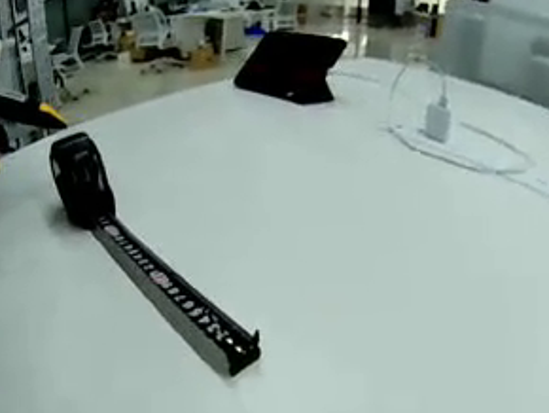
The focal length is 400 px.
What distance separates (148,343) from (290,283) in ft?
0.356

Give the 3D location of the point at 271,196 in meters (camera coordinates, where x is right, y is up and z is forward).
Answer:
(-0.003, 0.010, 0.386)

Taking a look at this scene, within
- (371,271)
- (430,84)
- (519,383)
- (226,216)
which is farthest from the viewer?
(430,84)

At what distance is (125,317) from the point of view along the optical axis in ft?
0.853

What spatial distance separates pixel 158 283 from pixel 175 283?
0.044 ft

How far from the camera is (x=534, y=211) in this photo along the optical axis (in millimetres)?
362

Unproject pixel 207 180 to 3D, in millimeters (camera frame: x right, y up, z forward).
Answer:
(-71, 28, 420)

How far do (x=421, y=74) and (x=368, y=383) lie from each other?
80.8cm

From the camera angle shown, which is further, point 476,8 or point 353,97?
point 476,8

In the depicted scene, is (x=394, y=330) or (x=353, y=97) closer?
(x=394, y=330)

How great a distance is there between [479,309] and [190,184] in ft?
0.988

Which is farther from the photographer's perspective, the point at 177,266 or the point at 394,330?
the point at 177,266

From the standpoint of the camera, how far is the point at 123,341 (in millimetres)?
241

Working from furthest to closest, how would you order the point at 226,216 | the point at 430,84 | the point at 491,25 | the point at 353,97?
the point at 491,25 → the point at 430,84 → the point at 353,97 → the point at 226,216

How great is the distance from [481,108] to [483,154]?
22.6 cm

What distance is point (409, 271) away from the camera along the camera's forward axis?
28.8 centimetres

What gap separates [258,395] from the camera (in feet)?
0.674

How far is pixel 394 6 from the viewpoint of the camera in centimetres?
528.3

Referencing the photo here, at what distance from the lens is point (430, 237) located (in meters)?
0.324

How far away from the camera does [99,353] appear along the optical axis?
232mm

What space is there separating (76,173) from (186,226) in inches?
5.27

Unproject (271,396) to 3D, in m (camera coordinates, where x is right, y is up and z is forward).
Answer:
(-0.003, -0.105, 0.204)

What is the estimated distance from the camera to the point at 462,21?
1039mm
